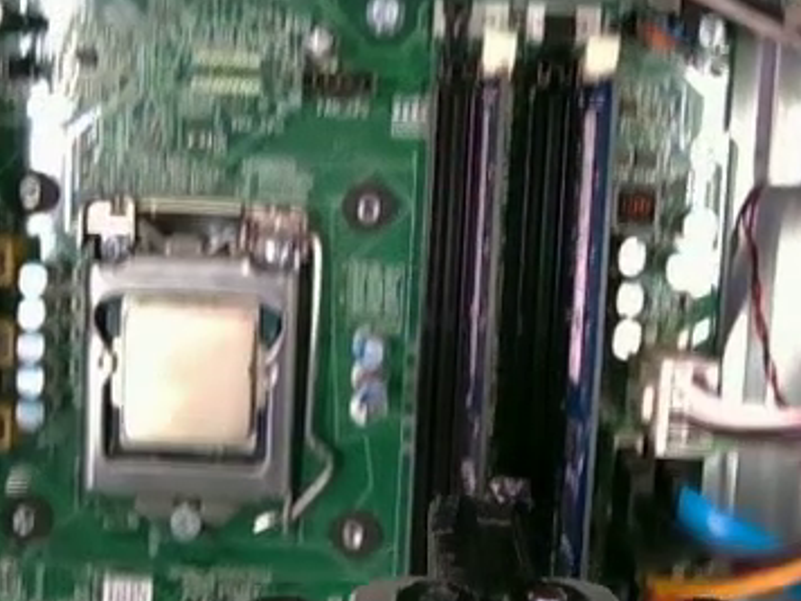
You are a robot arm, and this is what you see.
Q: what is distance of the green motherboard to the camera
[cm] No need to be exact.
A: 20
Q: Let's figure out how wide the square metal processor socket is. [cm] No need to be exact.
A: 3
